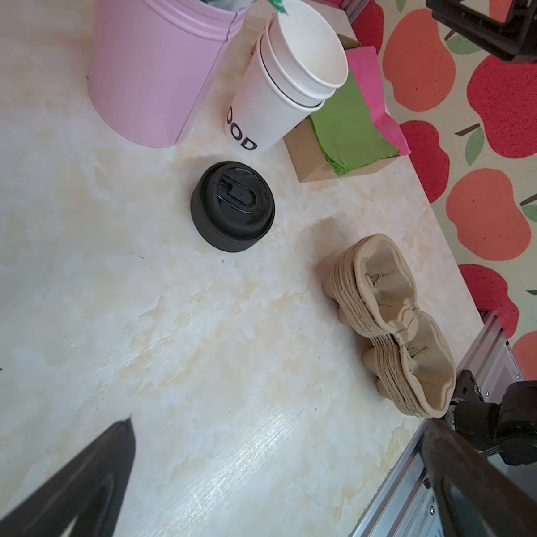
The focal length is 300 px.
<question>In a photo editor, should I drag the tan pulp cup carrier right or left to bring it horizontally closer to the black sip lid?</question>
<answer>left</answer>
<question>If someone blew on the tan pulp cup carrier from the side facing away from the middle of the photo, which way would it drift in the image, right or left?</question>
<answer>left</answer>
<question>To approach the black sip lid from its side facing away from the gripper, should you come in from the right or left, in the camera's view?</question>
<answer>left</answer>
